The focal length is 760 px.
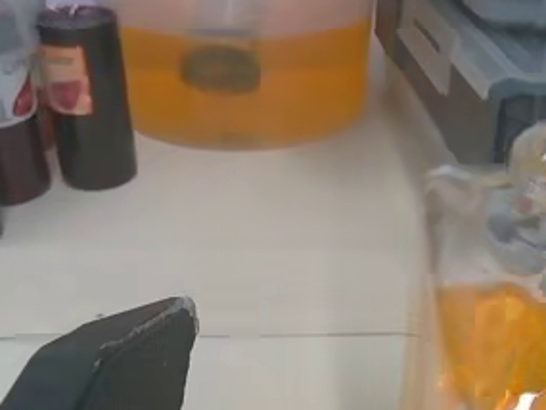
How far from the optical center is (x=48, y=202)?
38.0 cm

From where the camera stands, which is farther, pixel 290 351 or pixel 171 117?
pixel 171 117

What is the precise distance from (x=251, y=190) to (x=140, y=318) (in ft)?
1.015

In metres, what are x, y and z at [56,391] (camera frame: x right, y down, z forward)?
(-0.019, 0.017, 0.071)

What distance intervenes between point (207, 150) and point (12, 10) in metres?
0.134

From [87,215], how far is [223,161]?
0.279 feet

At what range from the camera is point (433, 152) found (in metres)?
0.399

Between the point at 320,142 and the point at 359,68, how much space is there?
50 mm

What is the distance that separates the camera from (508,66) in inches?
11.60

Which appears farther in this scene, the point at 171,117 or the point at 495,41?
the point at 171,117

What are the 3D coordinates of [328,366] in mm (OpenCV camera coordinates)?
(20, 60, 277)

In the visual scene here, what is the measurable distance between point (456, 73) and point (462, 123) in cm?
2.2

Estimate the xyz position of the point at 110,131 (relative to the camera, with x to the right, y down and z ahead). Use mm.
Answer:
(-76, -35, 375)

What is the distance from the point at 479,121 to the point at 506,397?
0.199 metres

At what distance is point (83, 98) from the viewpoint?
1.189ft

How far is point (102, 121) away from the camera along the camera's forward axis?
1.218ft

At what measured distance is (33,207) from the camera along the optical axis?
1.236ft

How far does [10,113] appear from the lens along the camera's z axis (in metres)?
0.349

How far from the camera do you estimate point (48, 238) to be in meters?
0.357

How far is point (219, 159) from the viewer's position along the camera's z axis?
427 mm

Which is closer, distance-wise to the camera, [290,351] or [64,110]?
[290,351]
